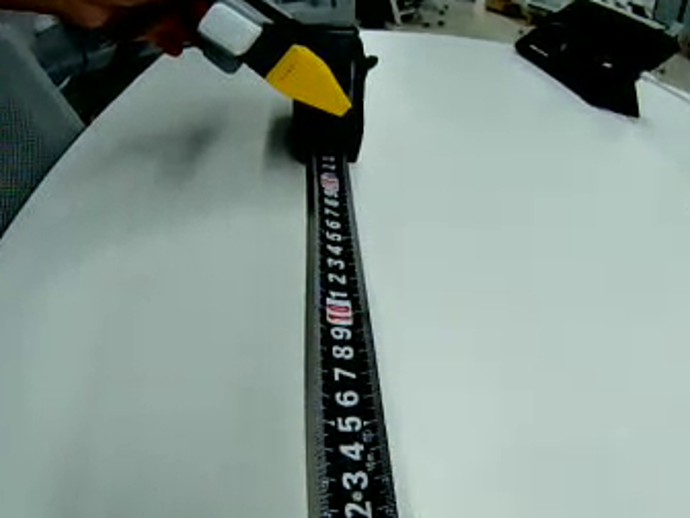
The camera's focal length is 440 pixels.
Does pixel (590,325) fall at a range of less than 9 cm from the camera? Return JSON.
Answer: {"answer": false}
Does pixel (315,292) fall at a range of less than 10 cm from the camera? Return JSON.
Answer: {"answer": false}
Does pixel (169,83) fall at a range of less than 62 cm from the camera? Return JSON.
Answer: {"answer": true}
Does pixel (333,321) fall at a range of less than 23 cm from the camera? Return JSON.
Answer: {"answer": true}
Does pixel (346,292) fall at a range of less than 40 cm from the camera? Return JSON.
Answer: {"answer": true}
